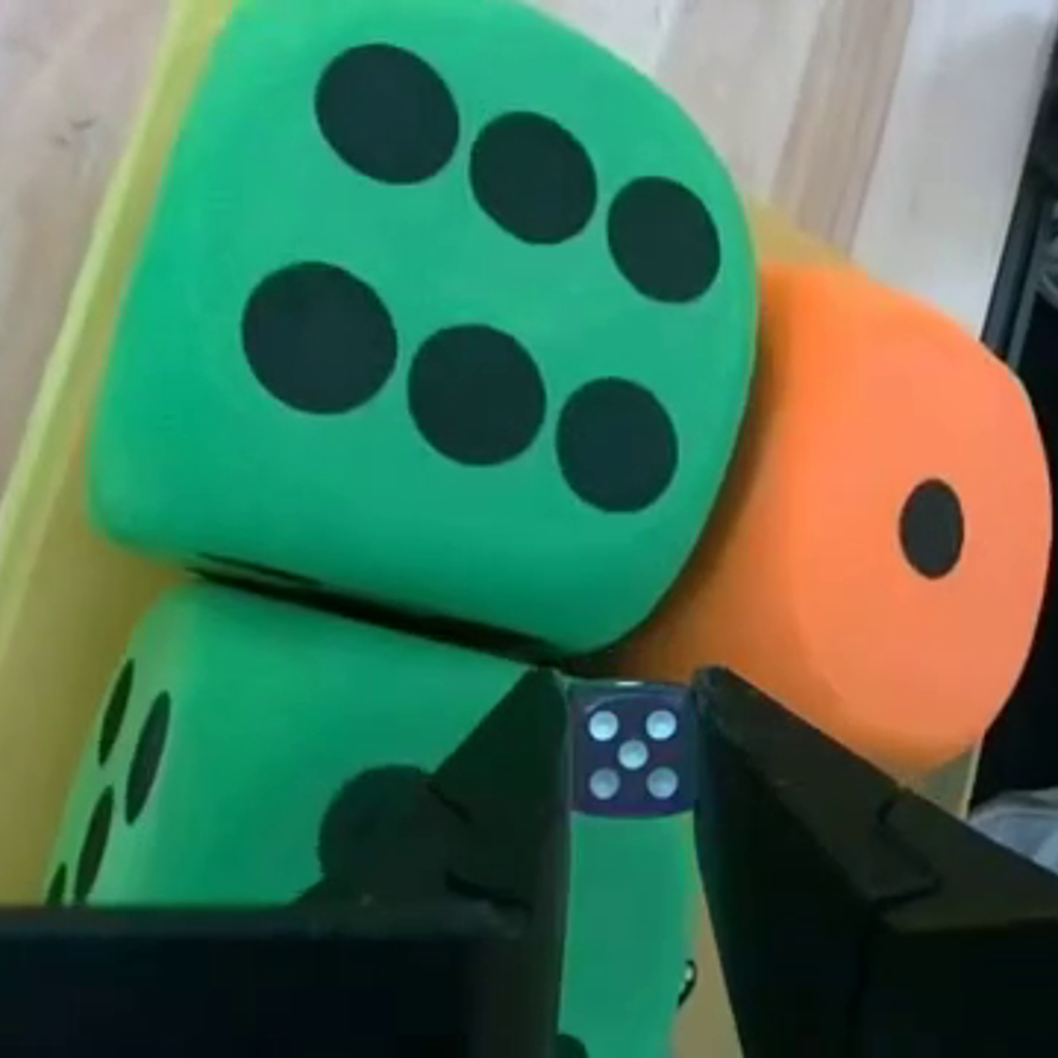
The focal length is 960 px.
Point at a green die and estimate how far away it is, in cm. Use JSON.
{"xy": [424, 398], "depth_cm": 10.9}
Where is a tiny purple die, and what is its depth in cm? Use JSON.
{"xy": [633, 750], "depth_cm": 9.5}
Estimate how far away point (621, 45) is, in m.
0.23
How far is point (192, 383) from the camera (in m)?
0.10
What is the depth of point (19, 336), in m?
0.16
